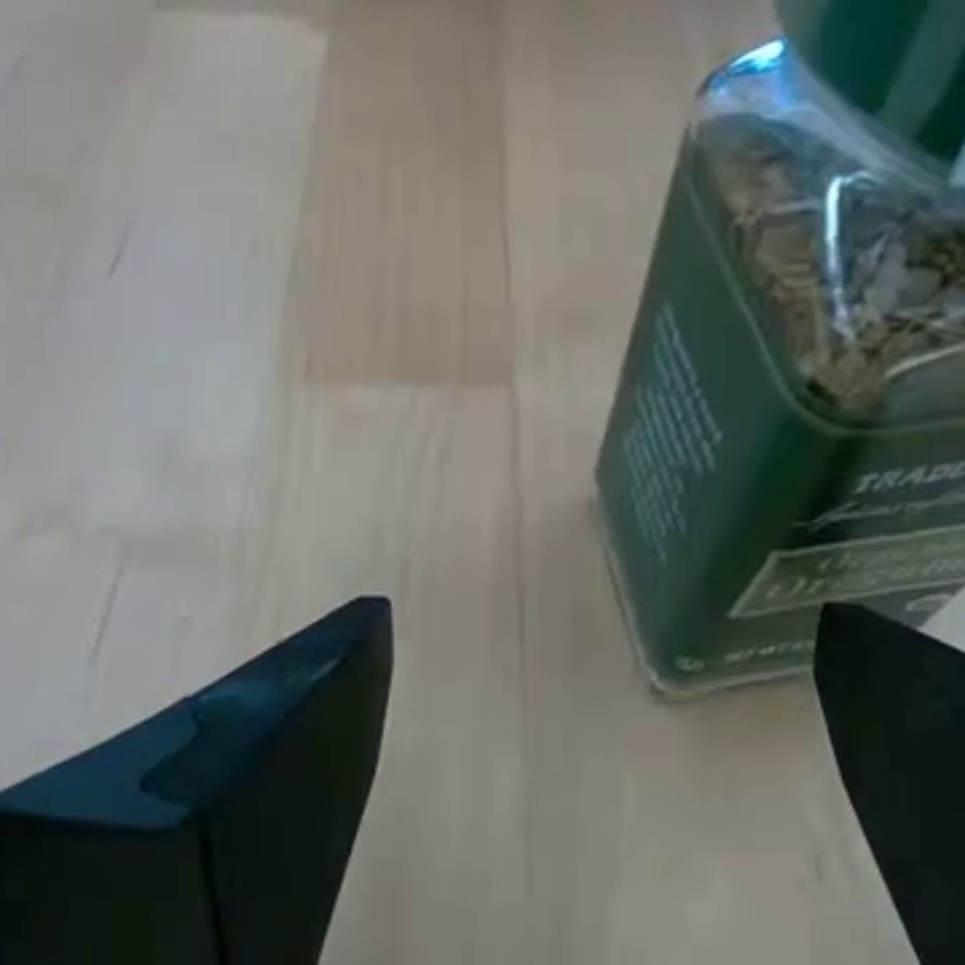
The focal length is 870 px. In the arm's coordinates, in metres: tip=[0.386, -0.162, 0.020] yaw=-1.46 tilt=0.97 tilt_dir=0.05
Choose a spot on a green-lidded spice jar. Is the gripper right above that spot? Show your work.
Green-lidded spice jar: at (955, 277)
Going straight down, the gripper lands at: (558, 723)
Offset right in the picture: about 0.023 m
Offset up in the picture: about 0.008 m
Picture right, in the arm's axes = (cos(yaw), sin(yaw)) = (cos(-1.46), sin(-1.46)) = (0.111, -0.994)
Picture up, in the arm's axes = (-sin(yaw), cos(yaw)) = (0.994, 0.111)
Move = offset right * picture right + offset up * picture up = 0.023 * (0.111, -0.994) + 0.008 * (0.994, 0.111) = (0.011, -0.022) m
Goal = tip + move = (0.386, -0.162) + (0.011, -0.022) = (0.397, -0.184) m
Length of the move = sqrt(0.011^2 + (-0.022)^2) = 0.025 m
Lined up (within 0.02 m)? 0.025 >= 0.02, so no
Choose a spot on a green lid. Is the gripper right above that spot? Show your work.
Green lid: at (907, 54)
Going straight down, the gripper lands at: (558, 723)
Offset right in the picture: about 0.012 m
Offset up in the picture: about 0.012 m
Picture right, in the arm's axes = (cos(yaw), sin(yaw)) = (cos(-1.46), sin(-1.46)) = (0.111, -0.994)
Picture up, in the arm's axes = (-sin(yaw), cos(yaw)) = (0.994, 0.111)
Move = offset right * picture right + offset up * picture up = 0.012 * (0.111, -0.994) + 0.012 * (0.994, 0.111) = (0.013, -0.011) m
Goal = tip + move = (0.386, -0.162) + (0.013, -0.011) = (0.399, -0.173) m
Length of the move = sqrt(0.013^2 + (-0.011)^2) = 0.017 m
Lined up (within 0.02 m)? 0.017 < 0.02, so yes
